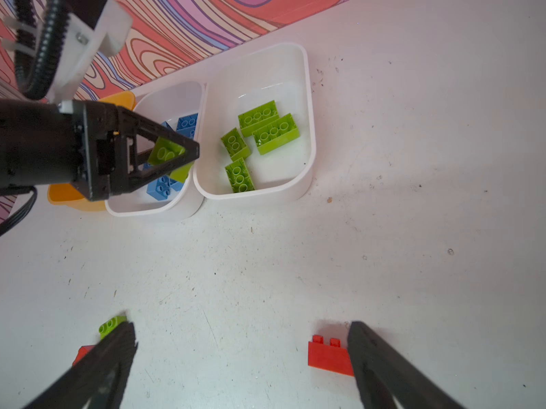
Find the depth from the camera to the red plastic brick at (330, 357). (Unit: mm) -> ~222 millimetres
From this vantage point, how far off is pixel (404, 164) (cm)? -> ~30.7 centimetres
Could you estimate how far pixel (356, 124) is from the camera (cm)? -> ~34.6 centimetres
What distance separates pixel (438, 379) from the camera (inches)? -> ~8.9 inches
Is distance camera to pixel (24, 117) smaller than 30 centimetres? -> Yes
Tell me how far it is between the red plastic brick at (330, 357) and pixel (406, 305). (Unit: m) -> ~0.092 metres
